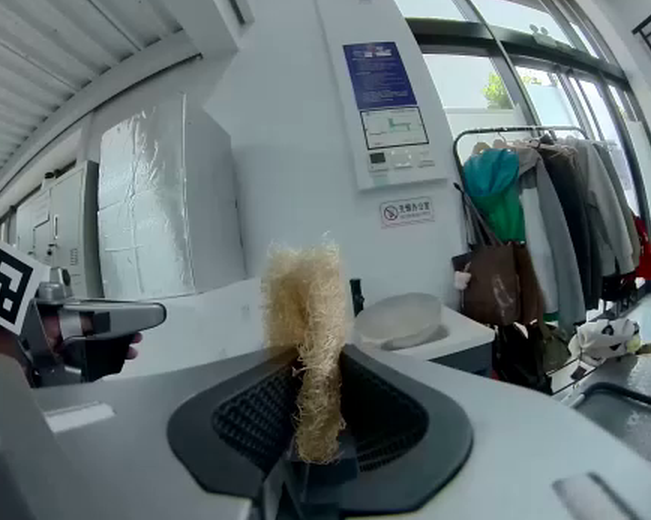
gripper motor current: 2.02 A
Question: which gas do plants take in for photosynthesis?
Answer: Carbon dioxide

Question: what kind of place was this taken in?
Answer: It's an indoor room with white walls, tall windows and grey lockers, possibly an office or lab.

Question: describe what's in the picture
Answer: A wrist-camera view shows dark gripper jaws around a tan fibrous pad, with a pale bowl on a white surface behind it, a rack of clothes on the right and part of another device with a black-and-white marker on the left.

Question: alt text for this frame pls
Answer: A gripper holds a tan fibrous pad upright in a white-walled room with a clothes rack.

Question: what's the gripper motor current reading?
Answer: The gripper motor current is 2.02 A.

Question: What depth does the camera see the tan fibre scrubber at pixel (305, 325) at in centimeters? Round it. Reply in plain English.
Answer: 10 cm or so.

